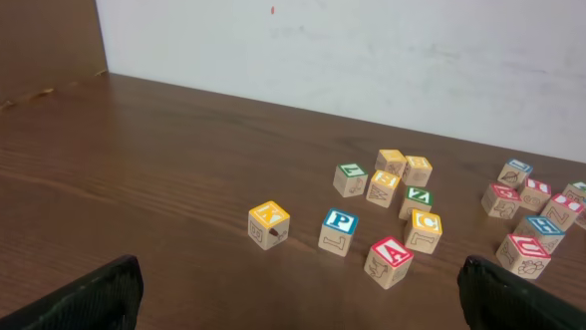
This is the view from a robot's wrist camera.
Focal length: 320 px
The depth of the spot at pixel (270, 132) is 535 mm.
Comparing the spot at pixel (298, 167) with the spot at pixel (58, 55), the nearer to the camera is the spot at pixel (298, 167).
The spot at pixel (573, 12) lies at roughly 462 mm from the camera.
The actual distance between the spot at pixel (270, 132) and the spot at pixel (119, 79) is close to 365 mm.
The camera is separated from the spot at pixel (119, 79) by 663 mm.
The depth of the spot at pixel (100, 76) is 668 mm.
